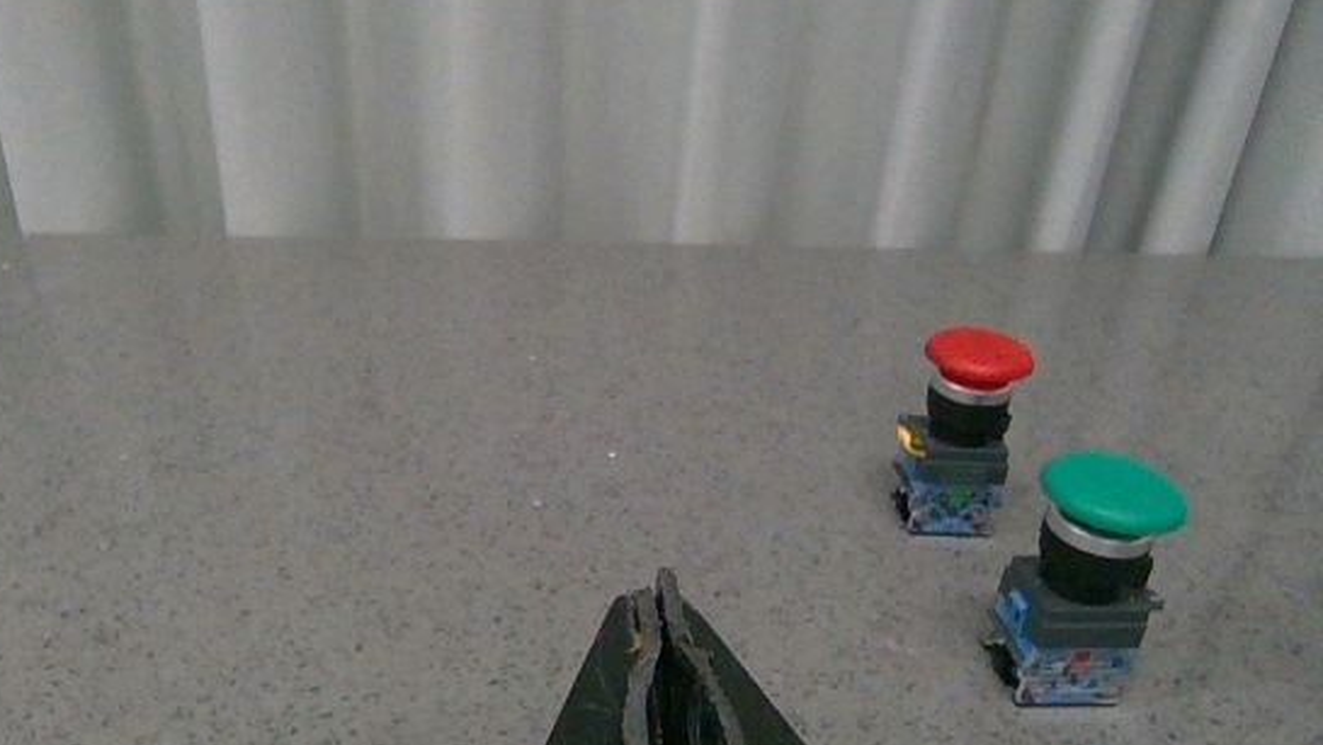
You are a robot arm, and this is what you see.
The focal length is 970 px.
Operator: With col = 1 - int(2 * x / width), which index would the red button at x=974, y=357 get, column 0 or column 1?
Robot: column 0
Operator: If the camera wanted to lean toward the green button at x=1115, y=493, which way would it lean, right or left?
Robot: right
